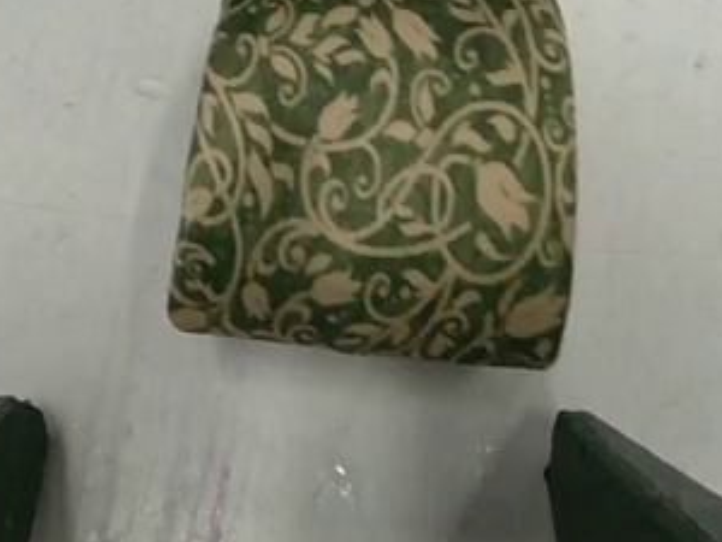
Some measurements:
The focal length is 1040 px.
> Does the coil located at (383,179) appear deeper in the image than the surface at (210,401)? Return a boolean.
false
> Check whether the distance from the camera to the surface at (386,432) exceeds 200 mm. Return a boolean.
false
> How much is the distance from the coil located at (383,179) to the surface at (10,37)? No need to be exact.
84 mm
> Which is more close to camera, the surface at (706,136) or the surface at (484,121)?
the surface at (484,121)
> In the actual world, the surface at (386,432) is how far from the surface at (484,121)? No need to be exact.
53 mm
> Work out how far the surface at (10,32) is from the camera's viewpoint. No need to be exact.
170 mm
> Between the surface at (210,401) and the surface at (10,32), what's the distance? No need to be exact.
70 mm
